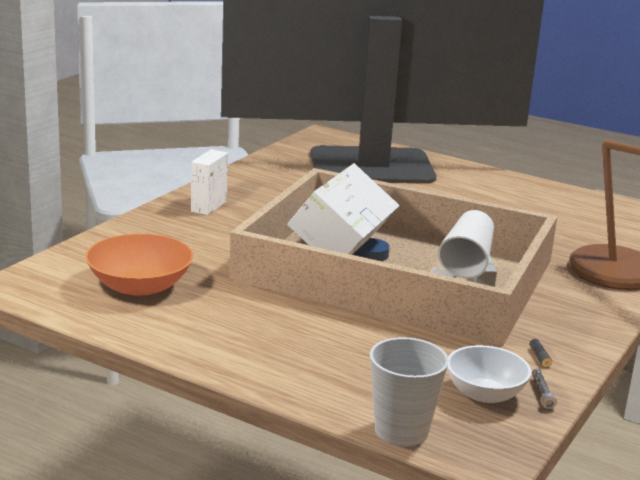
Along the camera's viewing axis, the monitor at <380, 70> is 1.95 m out.
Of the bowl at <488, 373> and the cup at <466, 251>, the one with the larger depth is the cup.
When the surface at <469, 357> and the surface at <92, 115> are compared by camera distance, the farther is the surface at <92, 115>.
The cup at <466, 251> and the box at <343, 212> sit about 0.19 m from each other.
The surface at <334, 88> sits 1.98 m from the camera.
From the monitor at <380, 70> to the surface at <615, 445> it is 1.18 m.
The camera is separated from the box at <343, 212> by 1.55 m.
